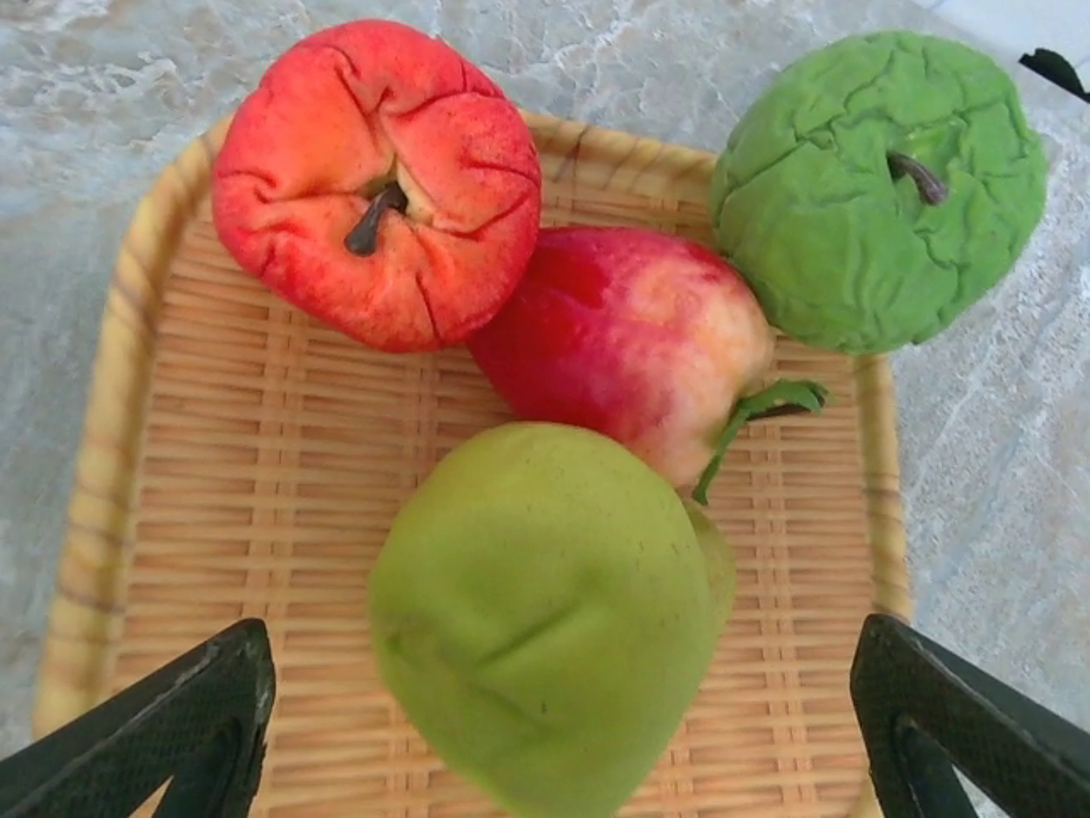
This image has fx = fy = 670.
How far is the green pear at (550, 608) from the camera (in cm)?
11.1
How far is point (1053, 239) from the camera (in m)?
0.27
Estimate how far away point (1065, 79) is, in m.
0.31
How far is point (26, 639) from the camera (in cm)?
13.9
